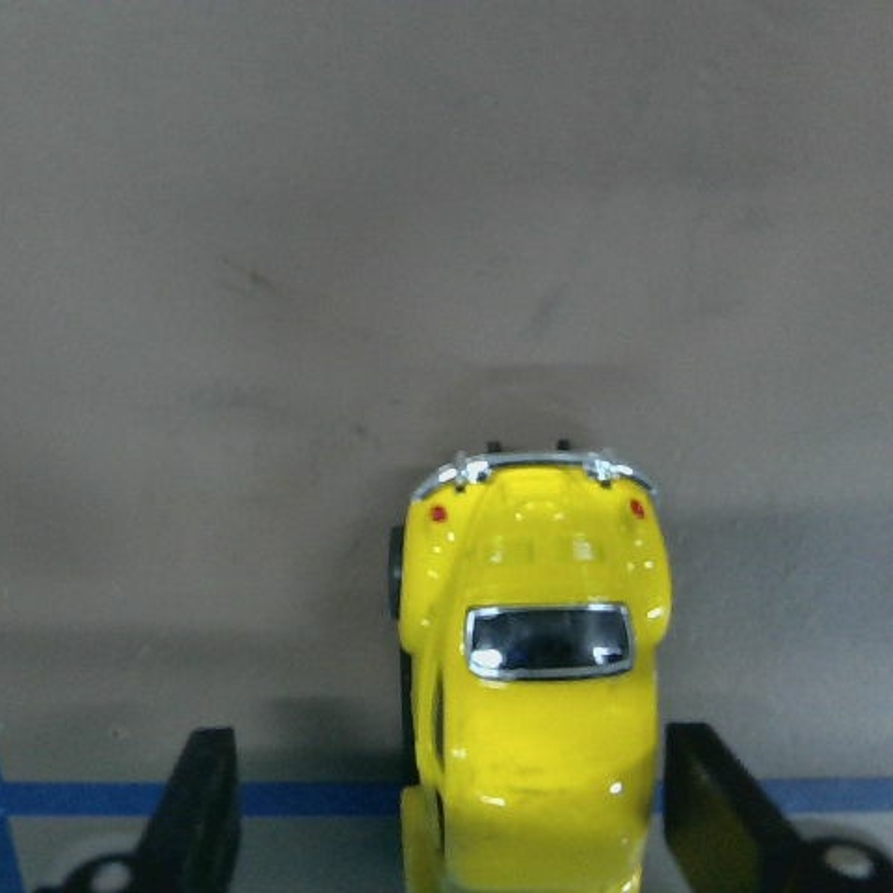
Is the fingertip distance to the yellow beetle car shorter than 12 centimeters? Reply YES or NO.
Answer: YES
